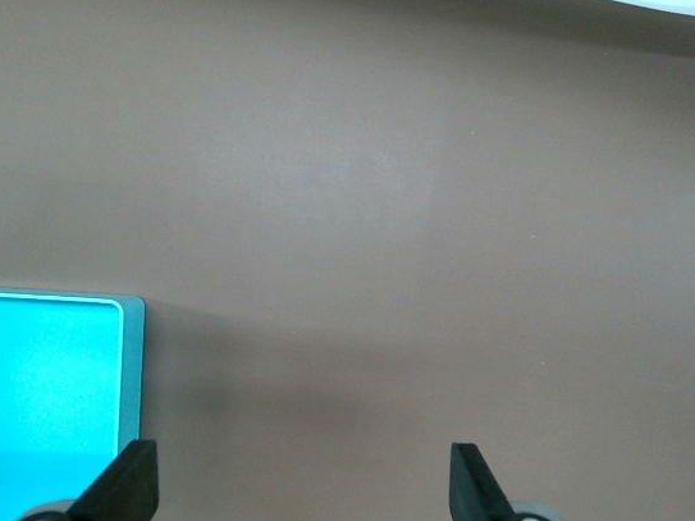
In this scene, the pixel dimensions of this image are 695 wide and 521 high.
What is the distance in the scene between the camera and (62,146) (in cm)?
58.6

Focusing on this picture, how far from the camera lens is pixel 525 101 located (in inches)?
25.06

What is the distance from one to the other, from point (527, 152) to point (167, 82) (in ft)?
1.503

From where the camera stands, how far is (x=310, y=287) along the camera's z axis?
0.621m

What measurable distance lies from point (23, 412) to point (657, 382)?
0.818 metres

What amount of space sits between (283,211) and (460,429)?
36.2 centimetres

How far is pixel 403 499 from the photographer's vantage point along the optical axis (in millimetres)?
643

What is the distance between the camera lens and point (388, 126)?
62.2 cm

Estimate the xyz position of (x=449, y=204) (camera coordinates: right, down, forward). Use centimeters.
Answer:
(13.0, -7.1, 63.3)

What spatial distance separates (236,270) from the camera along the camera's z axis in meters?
0.611

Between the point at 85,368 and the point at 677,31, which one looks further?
the point at 677,31

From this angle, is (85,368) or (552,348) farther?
(552,348)

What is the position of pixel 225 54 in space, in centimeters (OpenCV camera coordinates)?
(-14.8, -25.0, 60.0)

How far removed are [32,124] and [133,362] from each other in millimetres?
310

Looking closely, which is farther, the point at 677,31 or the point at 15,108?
the point at 677,31

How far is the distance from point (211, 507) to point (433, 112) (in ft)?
1.881

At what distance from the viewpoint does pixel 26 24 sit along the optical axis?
0.577 m

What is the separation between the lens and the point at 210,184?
60.4 cm

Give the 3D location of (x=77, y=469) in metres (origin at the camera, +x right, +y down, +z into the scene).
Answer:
(-0.335, 0.259, 0.601)

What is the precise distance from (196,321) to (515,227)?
0.421 m

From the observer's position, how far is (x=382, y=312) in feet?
2.068
